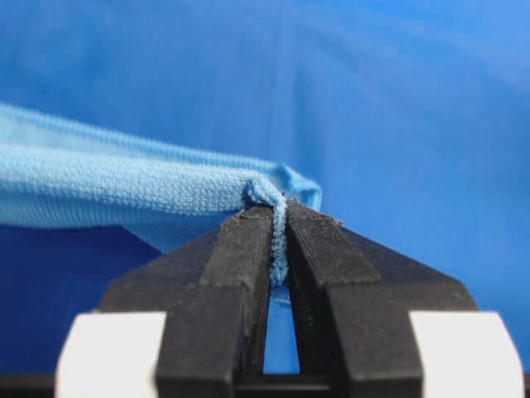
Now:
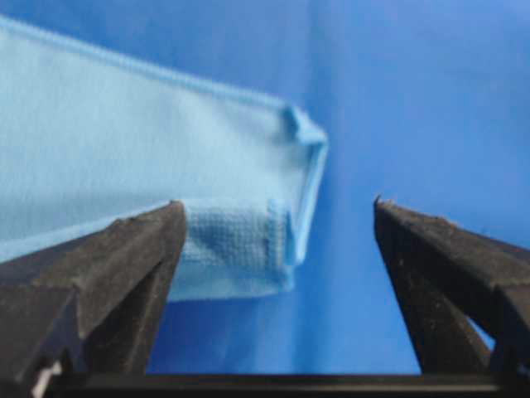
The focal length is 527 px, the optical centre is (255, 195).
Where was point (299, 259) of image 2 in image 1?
hidden
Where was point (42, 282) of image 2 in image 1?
on the gripper
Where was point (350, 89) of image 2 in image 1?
[341, 144]
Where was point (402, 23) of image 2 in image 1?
[387, 74]
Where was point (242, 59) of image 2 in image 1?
[234, 123]
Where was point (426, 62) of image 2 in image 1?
[414, 111]
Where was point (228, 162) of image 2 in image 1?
hidden
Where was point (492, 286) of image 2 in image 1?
on the gripper
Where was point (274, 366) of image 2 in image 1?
out of view
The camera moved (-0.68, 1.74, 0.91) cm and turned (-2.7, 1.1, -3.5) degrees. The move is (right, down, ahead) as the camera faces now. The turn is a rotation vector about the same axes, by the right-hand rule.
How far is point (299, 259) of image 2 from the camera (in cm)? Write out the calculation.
Same point in image 1: hidden, so can't triangulate
Estimated depth ≈ 23.1 cm
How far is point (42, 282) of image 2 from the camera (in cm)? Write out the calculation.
Same point in image 1: it moves with the camera, so can't triangulate
Estimated depth ≈ 8.3 cm
